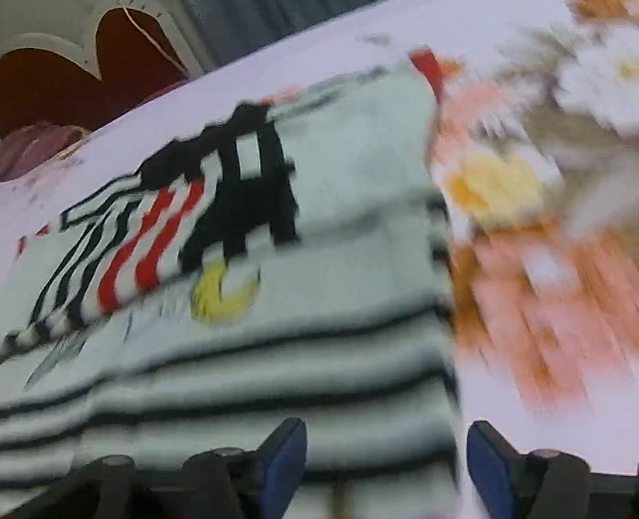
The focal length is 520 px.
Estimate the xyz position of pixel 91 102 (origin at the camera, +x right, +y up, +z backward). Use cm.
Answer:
(-92.2, 63.5, -185.7)

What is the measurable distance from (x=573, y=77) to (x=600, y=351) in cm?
23.2

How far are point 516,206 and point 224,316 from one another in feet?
0.571

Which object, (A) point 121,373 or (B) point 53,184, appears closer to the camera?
(A) point 121,373

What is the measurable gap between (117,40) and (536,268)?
1909mm

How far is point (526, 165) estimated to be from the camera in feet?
0.906

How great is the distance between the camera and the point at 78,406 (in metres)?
0.305

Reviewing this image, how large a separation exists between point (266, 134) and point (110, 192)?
204mm

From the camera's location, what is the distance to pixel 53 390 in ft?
1.093

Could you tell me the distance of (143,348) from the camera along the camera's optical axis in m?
0.312

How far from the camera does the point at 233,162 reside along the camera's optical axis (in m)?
0.428

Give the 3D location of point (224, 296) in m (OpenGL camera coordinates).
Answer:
(-0.058, -0.021, -0.307)

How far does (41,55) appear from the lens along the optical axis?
1.753 m

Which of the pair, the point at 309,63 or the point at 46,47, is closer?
the point at 309,63

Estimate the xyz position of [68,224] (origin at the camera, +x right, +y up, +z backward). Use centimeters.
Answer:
(-27.9, 4.4, -52.4)

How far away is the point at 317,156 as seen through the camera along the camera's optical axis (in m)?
0.373

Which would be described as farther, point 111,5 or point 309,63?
point 111,5

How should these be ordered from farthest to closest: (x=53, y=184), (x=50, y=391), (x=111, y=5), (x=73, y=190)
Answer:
(x=111, y=5)
(x=53, y=184)
(x=73, y=190)
(x=50, y=391)

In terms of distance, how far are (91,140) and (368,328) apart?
698 mm

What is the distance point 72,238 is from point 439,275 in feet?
1.321

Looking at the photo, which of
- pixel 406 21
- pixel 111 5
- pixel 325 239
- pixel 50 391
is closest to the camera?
pixel 325 239

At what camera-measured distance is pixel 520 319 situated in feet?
0.684

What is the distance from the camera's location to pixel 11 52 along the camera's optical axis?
1747 mm
